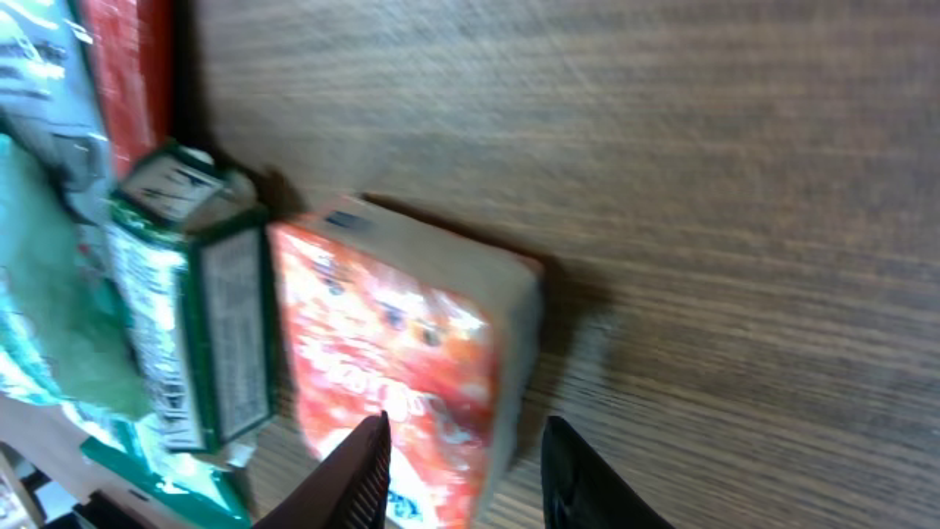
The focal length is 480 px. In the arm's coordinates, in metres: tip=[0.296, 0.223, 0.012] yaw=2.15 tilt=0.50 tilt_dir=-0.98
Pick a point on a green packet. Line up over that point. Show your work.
Green packet: at (187, 237)
Going straight down, the gripper lands at: (469, 431)
Gap right in the image ≈ -0.079 m
Gap up in the image ≈ 0.028 m
Image right, in the arm's axes = (cos(yaw), sin(yaw)) = (cos(2.15), sin(2.15)) = (-0.547, 0.837)
Image up, in the arm's axes = (-sin(yaw), cos(yaw)) = (-0.837, -0.547)
Move = gap right · image right + gap up · image up = -0.079 · (-0.547, 0.837) + 0.028 · (-0.837, -0.547) = (0.020, -0.081) m
Goal = tip + move = (0.296, 0.223) + (0.020, -0.081) = (0.316, 0.142) m
Length of the move = √(0.020² + (-0.081)²) = 0.083 m
Lined up to begin with (within 0.02 m)? 0.083 ≥ 0.02, so no
